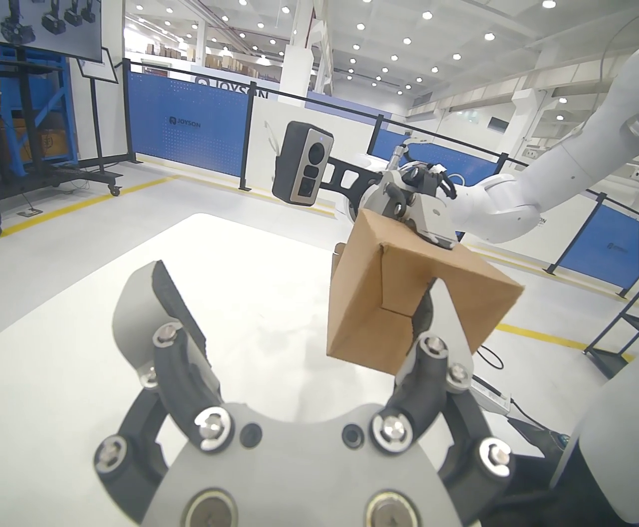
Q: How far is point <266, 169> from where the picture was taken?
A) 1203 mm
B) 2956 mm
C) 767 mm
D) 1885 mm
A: B)
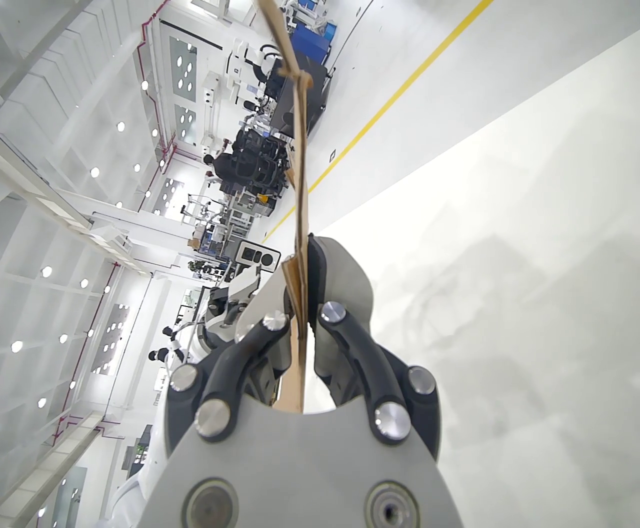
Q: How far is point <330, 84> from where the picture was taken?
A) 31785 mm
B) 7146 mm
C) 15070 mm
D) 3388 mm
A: D)
